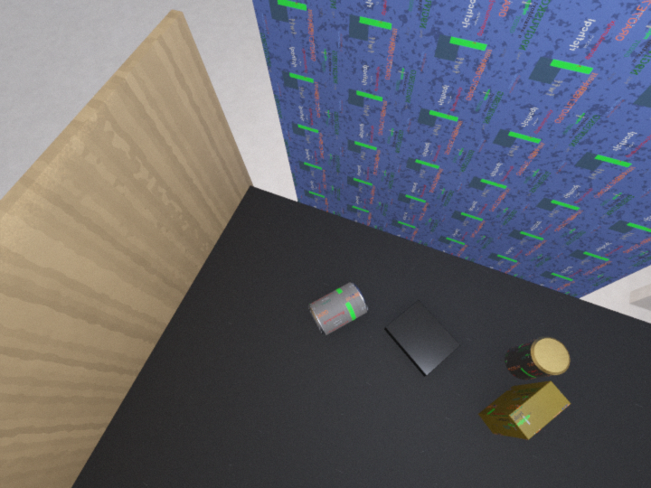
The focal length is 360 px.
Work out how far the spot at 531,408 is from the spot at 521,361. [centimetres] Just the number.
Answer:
11.5
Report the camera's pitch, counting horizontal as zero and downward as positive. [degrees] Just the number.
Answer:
65
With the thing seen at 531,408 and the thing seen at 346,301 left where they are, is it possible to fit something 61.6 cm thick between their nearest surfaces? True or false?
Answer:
false
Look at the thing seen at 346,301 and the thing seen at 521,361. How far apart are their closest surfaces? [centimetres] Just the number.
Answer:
29.7
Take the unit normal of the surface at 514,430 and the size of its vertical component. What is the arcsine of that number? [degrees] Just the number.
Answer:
0
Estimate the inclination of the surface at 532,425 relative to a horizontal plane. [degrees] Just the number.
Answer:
0
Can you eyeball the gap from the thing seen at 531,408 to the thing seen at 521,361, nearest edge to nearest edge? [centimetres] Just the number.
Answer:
1.8
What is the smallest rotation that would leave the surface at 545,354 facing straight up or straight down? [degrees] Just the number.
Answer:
0
